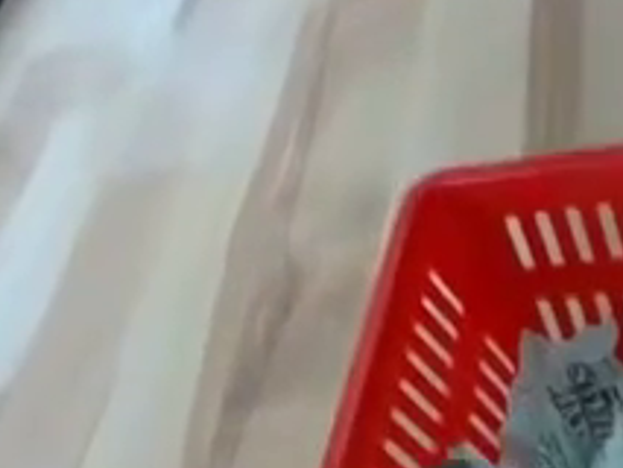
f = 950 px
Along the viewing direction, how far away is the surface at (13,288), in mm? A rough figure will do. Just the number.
371
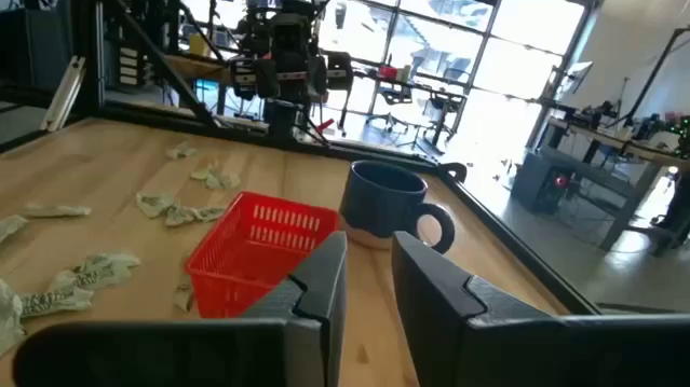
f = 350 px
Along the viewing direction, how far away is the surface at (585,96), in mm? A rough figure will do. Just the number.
3756
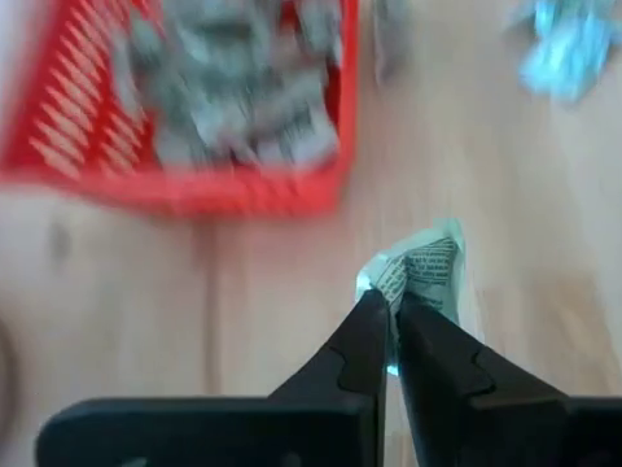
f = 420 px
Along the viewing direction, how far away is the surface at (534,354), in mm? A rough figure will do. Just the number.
136
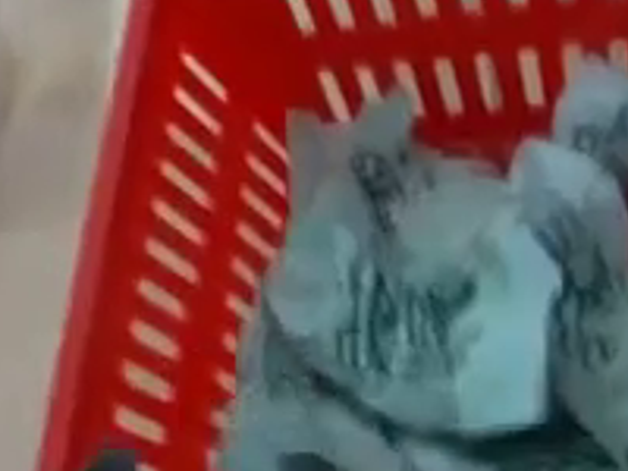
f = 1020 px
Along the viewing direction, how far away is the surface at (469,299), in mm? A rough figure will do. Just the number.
151
